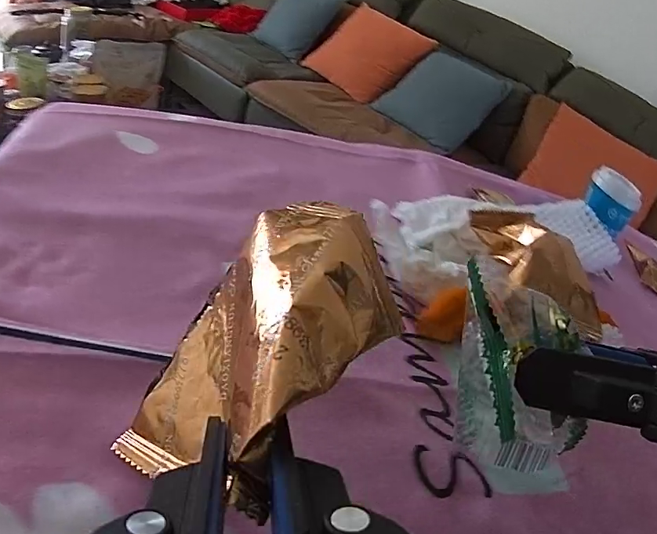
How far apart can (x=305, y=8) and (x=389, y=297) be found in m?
2.230

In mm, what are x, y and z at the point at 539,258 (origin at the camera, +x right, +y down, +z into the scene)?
(118, -6, 251)

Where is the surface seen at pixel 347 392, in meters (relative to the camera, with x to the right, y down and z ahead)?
(0.009, 0.054, 0.205)

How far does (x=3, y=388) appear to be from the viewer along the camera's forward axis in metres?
0.147

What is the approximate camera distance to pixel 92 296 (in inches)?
7.90

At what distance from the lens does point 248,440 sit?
104 millimetres

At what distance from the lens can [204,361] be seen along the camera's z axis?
13.7 centimetres

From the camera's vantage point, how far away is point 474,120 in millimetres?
1558

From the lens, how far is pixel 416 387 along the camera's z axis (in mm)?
221

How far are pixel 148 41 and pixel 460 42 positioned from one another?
142.7 centimetres

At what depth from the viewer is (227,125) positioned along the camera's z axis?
39.2cm

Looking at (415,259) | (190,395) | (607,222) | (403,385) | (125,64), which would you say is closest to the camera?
(190,395)

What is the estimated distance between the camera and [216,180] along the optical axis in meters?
0.316

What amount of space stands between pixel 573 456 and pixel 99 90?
98.1cm

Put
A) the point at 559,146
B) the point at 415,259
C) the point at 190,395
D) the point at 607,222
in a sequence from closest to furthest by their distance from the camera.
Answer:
the point at 190,395
the point at 415,259
the point at 607,222
the point at 559,146

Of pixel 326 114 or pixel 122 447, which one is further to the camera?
pixel 326 114

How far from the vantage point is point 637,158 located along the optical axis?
1215mm

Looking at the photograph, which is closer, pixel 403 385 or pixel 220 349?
pixel 220 349

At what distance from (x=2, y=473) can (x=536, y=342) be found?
181mm

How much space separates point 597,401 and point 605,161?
4.674ft

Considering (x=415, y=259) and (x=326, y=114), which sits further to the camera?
(x=326, y=114)

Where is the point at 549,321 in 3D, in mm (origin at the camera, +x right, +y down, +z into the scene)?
(74, 17, 149)

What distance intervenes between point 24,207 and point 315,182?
0.204 m
